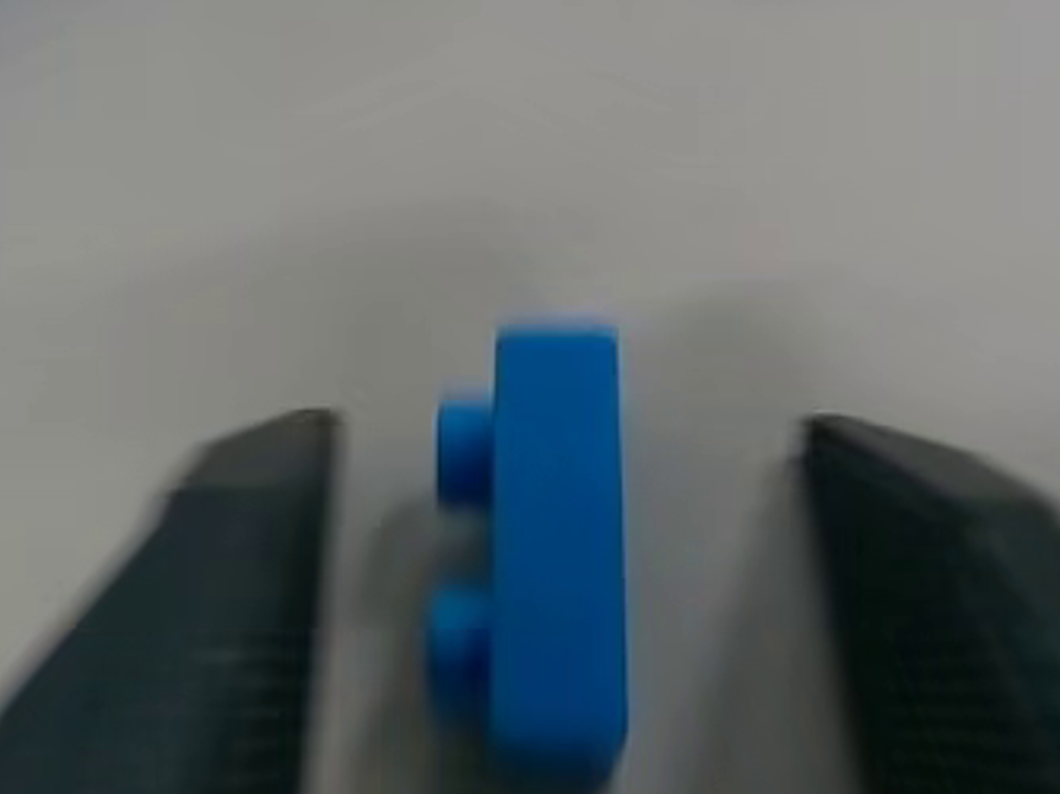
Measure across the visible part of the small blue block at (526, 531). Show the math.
Actual size ~ 3.4 cm
Endpoints: (526, 325), (526, 773)
Size in pixels = 773 - 325 = 448 px
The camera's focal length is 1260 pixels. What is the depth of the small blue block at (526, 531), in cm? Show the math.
Depth = focal length * actual size / size in pixels = 1260 * 3.4 / 448 = 9.6 cm
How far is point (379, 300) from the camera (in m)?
0.12
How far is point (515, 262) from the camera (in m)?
0.12
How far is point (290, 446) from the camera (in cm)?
9.9
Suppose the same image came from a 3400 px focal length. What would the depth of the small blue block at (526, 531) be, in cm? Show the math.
Depth = focal length * actual size / size in pixels = 3400 * 3.4 / 448 = 25.8 cm
